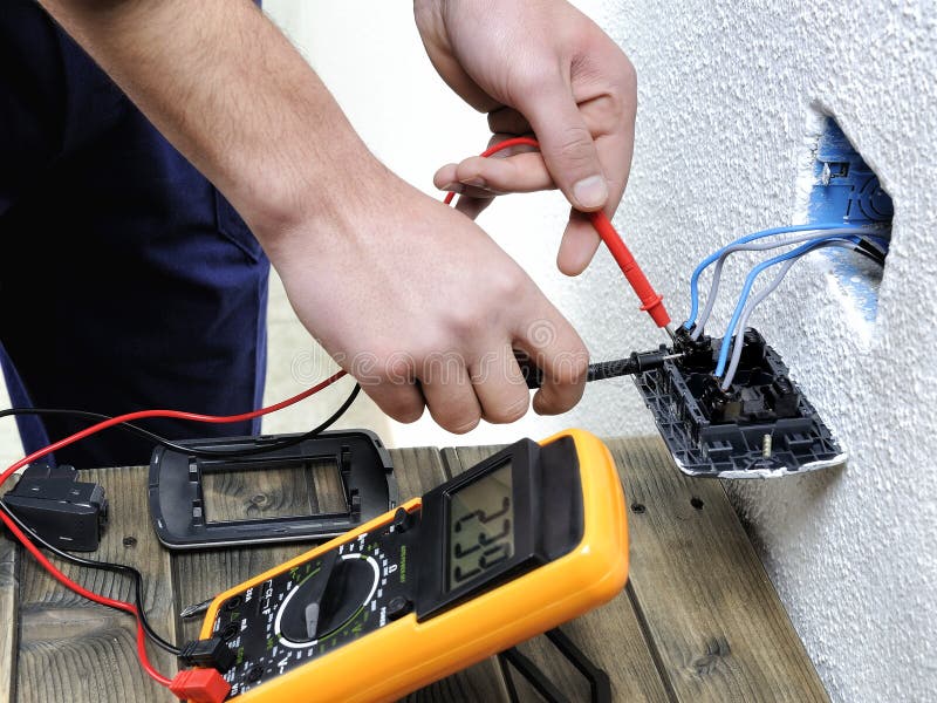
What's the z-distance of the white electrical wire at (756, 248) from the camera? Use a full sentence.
Along the camera's viewing axis, the white electrical wire at (756, 248) is 64.3 cm out.
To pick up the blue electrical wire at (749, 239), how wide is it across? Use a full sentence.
The real-world width of the blue electrical wire at (749, 239) is close to 0.3 cm.
